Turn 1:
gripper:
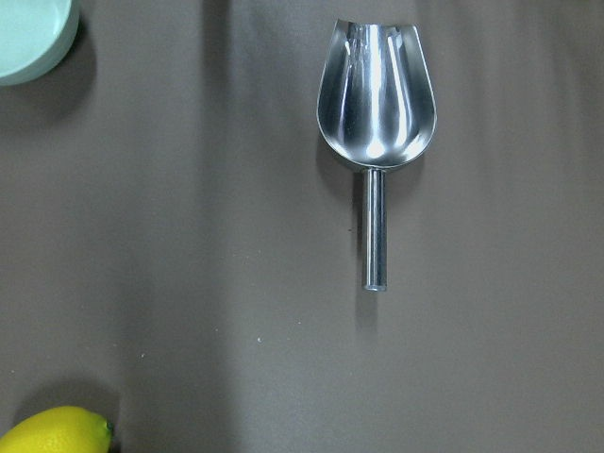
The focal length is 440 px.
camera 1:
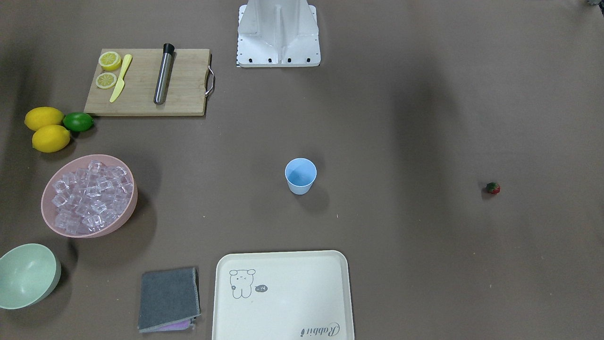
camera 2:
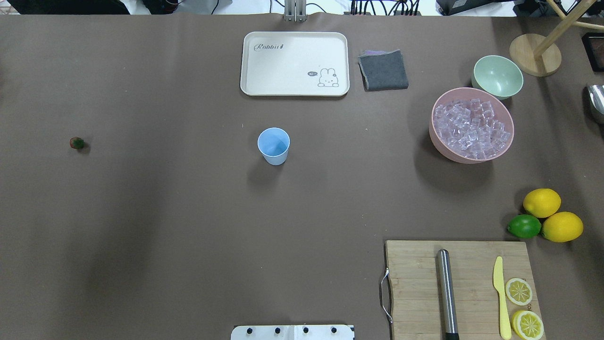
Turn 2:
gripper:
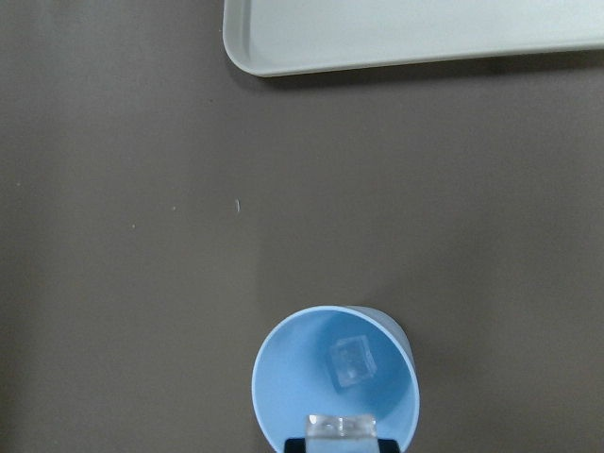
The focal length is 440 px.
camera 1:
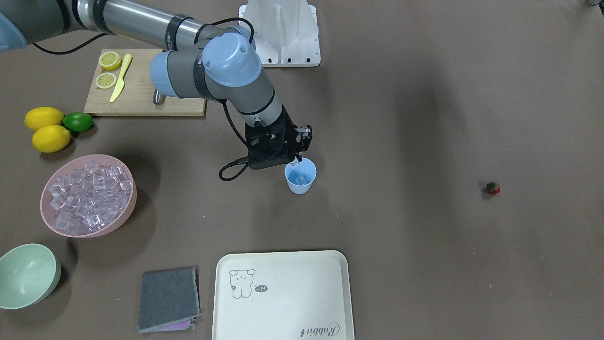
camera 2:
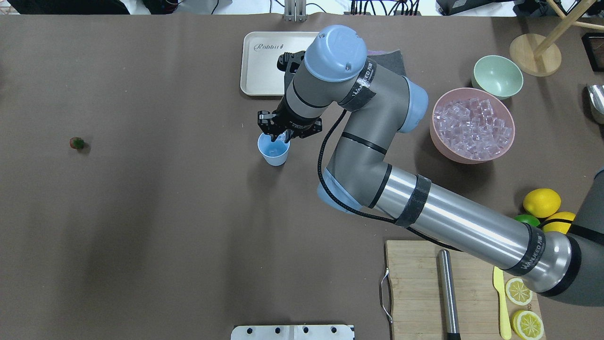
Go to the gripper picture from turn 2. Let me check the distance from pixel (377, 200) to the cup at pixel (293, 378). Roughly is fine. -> 118 millimetres
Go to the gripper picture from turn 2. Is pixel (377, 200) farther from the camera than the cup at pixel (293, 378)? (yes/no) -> yes
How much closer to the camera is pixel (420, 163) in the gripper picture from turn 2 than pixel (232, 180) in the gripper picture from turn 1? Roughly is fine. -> 109 millimetres
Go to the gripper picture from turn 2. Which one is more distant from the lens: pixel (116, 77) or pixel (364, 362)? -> pixel (116, 77)
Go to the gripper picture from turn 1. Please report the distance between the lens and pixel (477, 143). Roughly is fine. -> 391 millimetres
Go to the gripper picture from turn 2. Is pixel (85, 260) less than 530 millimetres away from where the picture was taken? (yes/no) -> yes
